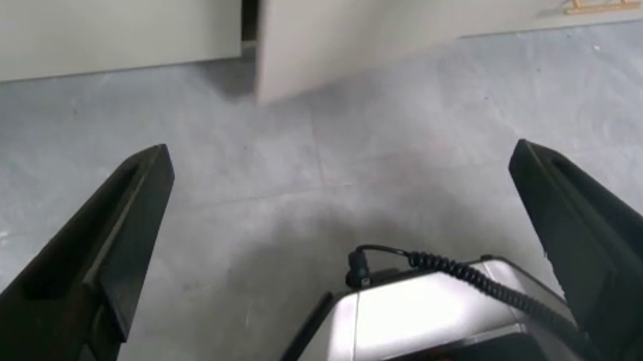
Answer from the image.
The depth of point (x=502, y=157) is 90 centimetres.
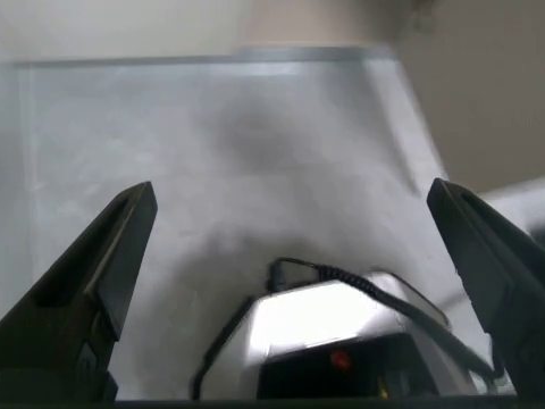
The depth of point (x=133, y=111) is 79 centimetres.
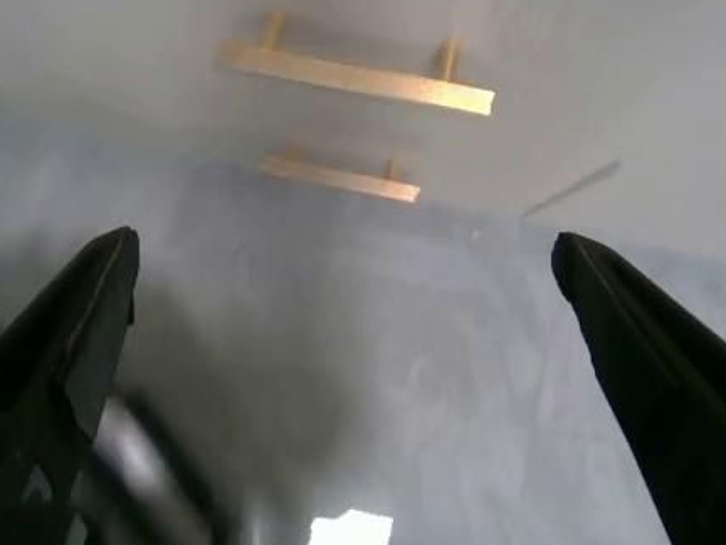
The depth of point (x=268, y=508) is 64 centimetres.
